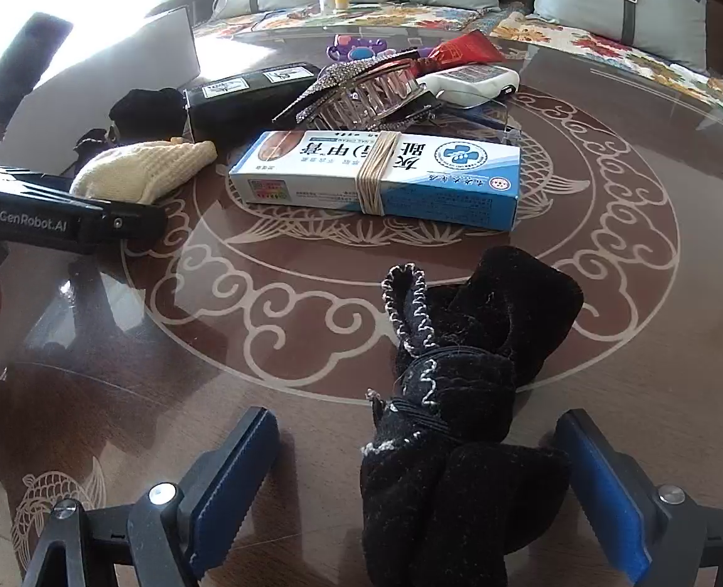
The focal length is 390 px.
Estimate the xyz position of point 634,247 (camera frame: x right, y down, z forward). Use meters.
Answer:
(0.134, -0.025, 0.157)

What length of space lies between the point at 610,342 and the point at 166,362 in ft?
0.587

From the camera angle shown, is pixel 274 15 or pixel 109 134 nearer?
pixel 109 134

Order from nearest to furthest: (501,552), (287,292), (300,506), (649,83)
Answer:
(501,552)
(300,506)
(287,292)
(649,83)

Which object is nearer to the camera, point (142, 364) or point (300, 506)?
point (300, 506)

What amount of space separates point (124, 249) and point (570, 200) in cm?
25.4

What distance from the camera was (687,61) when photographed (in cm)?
66.5

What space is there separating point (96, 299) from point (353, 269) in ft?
0.467

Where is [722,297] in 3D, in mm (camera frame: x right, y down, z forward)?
(178, 0, 130)

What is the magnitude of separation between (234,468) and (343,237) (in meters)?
0.117

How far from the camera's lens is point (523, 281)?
102mm

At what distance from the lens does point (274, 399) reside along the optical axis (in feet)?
0.427

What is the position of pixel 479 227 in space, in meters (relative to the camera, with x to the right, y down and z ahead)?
(0.055, -0.031, 0.173)

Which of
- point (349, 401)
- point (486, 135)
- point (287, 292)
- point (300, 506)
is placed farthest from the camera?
point (486, 135)

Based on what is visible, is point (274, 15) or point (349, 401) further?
point (274, 15)

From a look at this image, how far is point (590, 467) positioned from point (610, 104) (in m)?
0.340

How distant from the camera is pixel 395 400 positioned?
94 millimetres

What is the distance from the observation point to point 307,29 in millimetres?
517

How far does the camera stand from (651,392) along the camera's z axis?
0.363ft

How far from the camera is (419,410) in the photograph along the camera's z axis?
0.085 metres

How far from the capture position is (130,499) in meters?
0.109

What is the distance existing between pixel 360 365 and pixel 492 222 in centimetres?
8.6

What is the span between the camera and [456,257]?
0.534 ft
